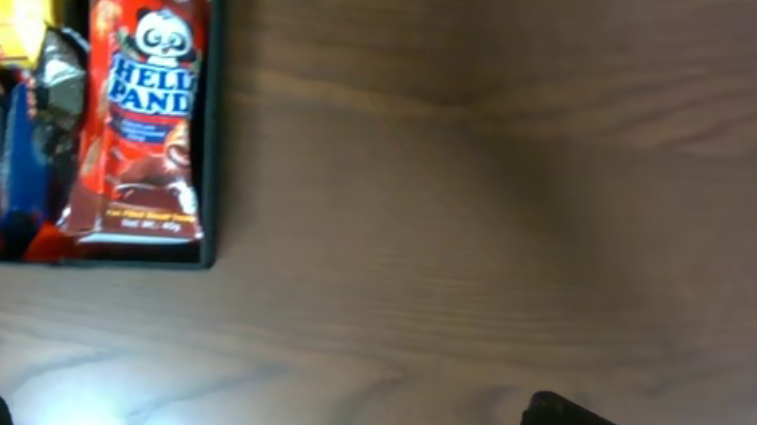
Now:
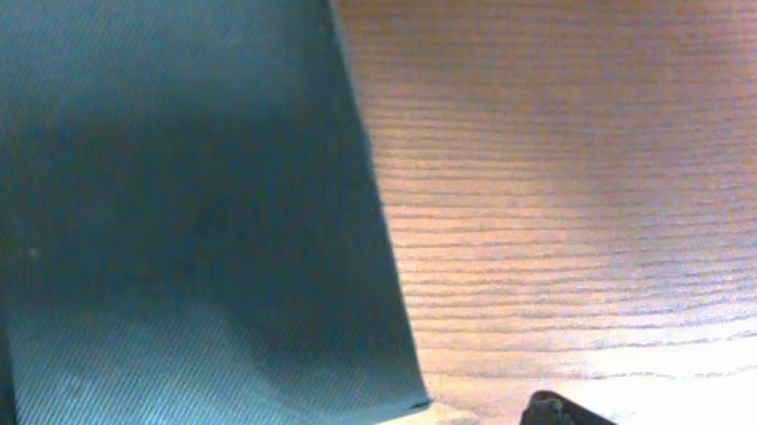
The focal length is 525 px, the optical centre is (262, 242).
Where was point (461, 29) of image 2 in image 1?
[395, 146]
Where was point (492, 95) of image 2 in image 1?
[413, 182]
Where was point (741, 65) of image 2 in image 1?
[562, 177]
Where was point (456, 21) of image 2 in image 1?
[392, 142]
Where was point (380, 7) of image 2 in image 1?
[351, 132]
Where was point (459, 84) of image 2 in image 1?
[394, 175]
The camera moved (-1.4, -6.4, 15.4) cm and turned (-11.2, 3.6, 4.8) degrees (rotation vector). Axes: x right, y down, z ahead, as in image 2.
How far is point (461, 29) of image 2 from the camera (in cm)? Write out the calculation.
Match in image 1: (395, 146)
Lens distortion: small
Corrected for the turn = (395, 146) rotated by (11.2, -3.6, -4.8) degrees = (354, 27)
Disparity in x = 354 - 461 = -107 px
Pixels from centre = 354 - 262 = 92 px
Depth = (focal length * move right - pixels from centre * move ahead) / disparity = (525 * (-1.4) - 92 * 15.4) / (-107) = (-735 - 1416.8) / (-107) = -2151.8 / (-107) = 20.1 cm
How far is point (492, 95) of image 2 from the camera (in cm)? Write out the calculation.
Match in image 1: (413, 182)
Lens distortion: small
Corrected for the turn = (413, 182) rotated by (11.2, -3.6, -4.8) degrees = (374, 65)
Disparity in x = 374 - 492 = -118 px
Pixels from centre = 374 - 262 = 112 px
Depth = (focal length * move right - pixels from centre * move ahead) / disparity = (525 * (-1.4) - 112 * 15.4) / (-118) = (-735 - 1724.8) / (-118) = -2459.8 / (-118) = 20.8 cm
